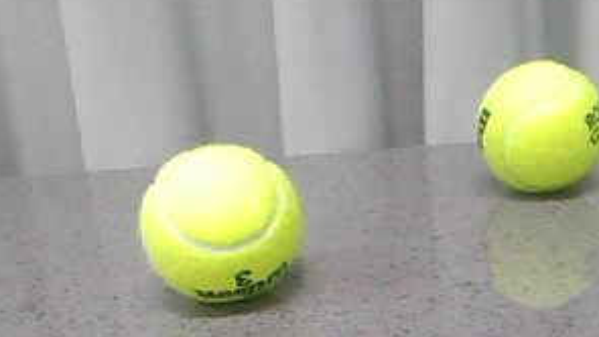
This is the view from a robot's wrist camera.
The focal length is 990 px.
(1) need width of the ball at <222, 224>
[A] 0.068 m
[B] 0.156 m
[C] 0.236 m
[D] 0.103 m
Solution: [A] 0.068 m
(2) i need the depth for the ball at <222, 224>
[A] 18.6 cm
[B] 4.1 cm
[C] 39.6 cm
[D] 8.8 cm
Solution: [C] 39.6 cm
